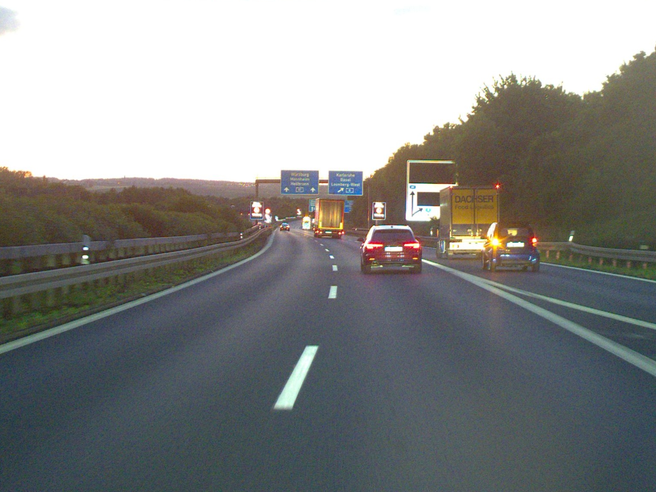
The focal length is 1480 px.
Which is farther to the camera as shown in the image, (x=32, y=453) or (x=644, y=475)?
(x=32, y=453)

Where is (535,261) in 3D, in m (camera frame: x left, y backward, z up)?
(-6.22, -44.13, -0.47)

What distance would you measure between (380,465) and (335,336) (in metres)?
10.6

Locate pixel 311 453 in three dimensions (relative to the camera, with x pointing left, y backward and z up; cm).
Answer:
(11, -982, -137)

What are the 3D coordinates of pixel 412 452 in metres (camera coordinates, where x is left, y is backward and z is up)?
(-0.57, -9.90, -1.38)

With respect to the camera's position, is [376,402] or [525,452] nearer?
[525,452]

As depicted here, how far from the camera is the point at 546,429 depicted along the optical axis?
35.5 feet

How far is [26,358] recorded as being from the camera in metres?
16.5

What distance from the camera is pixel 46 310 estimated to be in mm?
25099

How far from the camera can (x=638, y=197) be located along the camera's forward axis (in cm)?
7625

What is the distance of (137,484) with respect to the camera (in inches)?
343

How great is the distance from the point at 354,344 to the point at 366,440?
8.08 meters

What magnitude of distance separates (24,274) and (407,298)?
31.9ft

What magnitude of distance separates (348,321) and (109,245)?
8.55 m

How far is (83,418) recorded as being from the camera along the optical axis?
11.5m

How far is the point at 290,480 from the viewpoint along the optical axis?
345 inches

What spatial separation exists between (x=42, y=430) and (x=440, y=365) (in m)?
5.87

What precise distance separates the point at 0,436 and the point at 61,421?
3.02 feet

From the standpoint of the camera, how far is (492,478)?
8.83 metres

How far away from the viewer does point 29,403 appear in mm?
12505

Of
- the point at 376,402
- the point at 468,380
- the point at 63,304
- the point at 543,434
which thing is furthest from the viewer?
the point at 63,304

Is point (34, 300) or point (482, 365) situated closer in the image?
point (482, 365)

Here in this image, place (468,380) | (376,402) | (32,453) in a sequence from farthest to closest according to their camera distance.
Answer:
(468,380)
(376,402)
(32,453)
